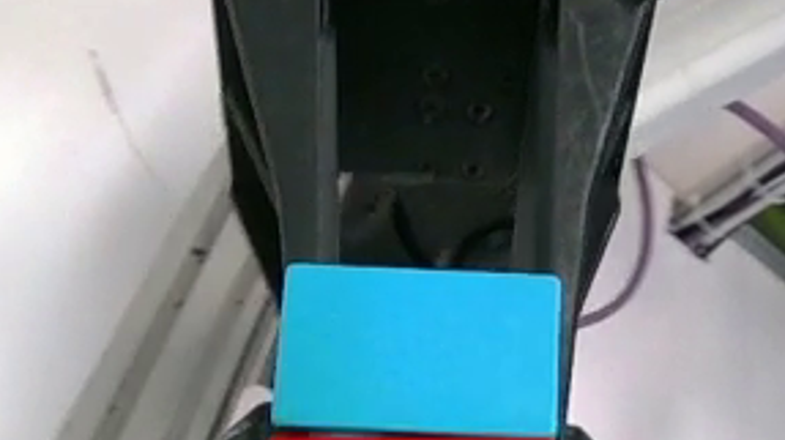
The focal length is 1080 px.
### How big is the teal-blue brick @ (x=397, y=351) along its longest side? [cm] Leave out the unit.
3.2

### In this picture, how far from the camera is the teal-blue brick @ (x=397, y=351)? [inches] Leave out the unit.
4.9

